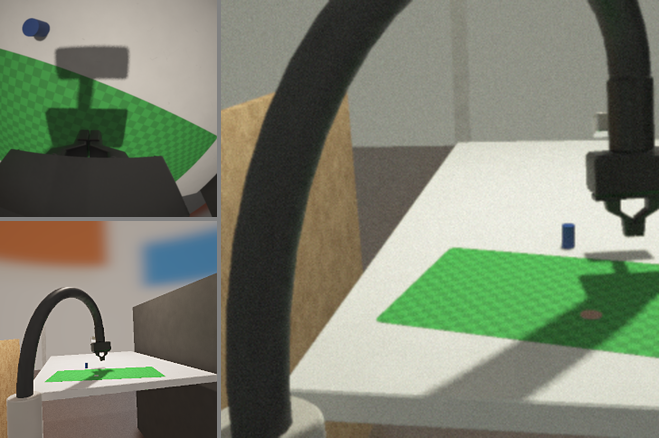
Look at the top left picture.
in-plane offset from the tool axis to the cylinder: 4.6 centimeters to the left, 10.2 centimeters up.
